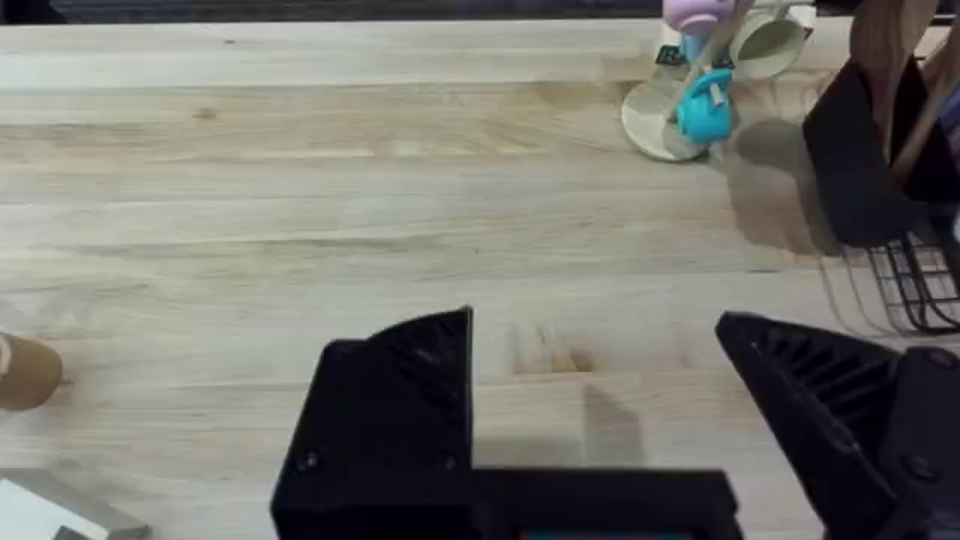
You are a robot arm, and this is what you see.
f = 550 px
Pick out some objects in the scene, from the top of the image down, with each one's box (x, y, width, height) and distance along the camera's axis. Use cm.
wooden spoon: [849, 0, 89, 159], 39.4 cm
wooden mug tree: [621, 0, 192, 162], 58.6 cm
light green mug: [729, 4, 77, 76], 47.8 cm
wooden spoon: [892, 16, 68, 168], 41.8 cm
blue mug: [680, 34, 26, 29], 50.7 cm
black utensil holder: [802, 60, 158, 273], 45.5 cm
blue mug: [676, 69, 58, 75], 50.4 cm
black wire dish rack: [867, 234, 93, 100], 52.9 cm

